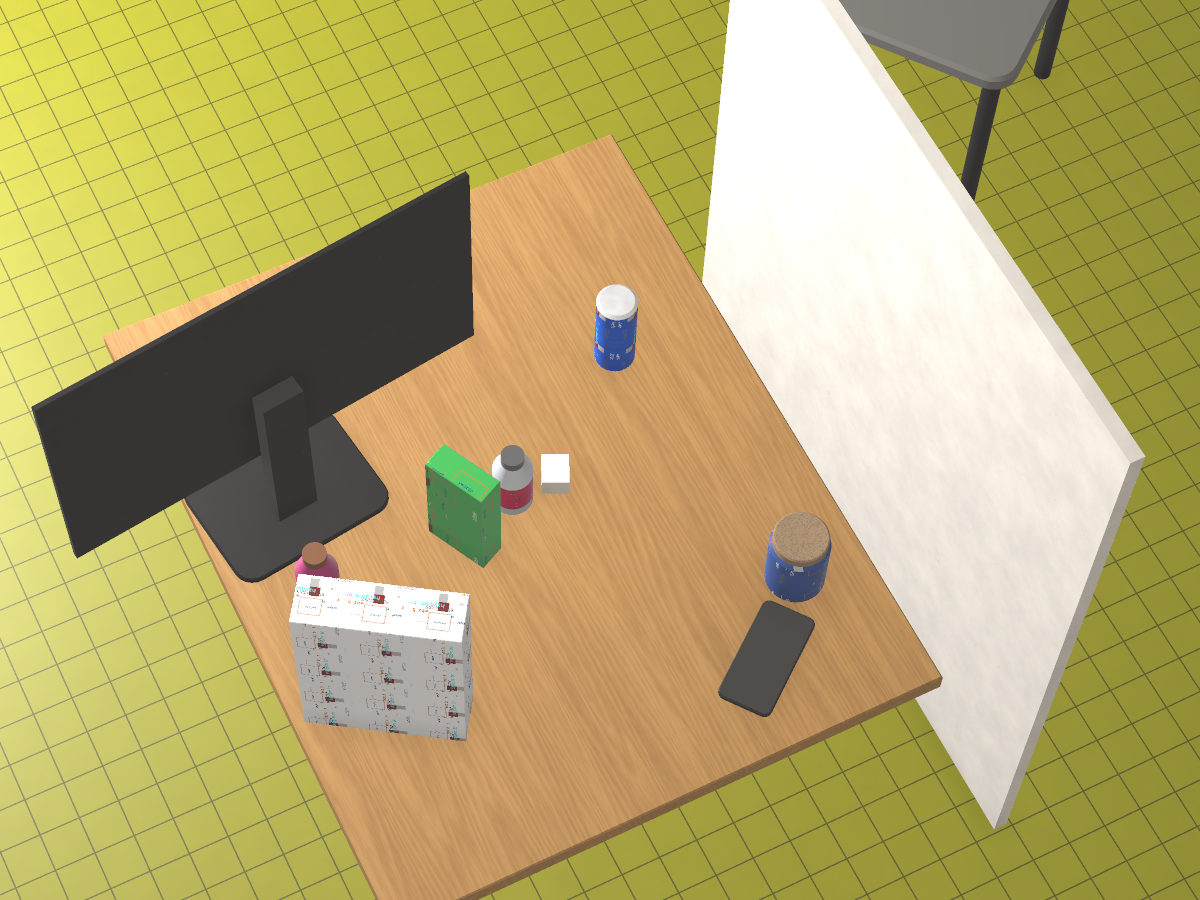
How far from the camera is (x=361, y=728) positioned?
3530 millimetres

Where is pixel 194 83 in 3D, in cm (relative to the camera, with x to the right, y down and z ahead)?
(-66.6, -60.2, 481.0)

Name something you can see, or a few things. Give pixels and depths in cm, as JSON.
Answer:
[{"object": "jar", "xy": [797, 557], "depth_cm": 353.6}, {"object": "bottle", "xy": [514, 479], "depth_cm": 360.9}]

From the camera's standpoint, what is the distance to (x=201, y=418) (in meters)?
3.399

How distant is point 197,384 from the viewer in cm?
333.5

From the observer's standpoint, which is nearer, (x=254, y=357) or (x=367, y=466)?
(x=254, y=357)

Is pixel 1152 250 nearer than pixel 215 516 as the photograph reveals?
No

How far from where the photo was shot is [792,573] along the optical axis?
3.556 metres

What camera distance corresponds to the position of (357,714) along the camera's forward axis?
137.59 inches

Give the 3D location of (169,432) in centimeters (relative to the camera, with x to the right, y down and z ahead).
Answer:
(-49.7, -2.0, 338.0)

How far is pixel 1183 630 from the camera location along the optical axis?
14.305 feet

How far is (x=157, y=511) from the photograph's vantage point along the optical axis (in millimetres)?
3506

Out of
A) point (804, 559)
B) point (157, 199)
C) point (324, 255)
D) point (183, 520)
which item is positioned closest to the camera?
point (324, 255)

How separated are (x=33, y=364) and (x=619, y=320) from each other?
1253 mm

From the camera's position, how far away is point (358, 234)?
3.297 meters

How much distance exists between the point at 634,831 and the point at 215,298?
992 mm

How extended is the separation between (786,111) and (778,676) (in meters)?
0.764

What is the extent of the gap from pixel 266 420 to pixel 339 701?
1.129 feet
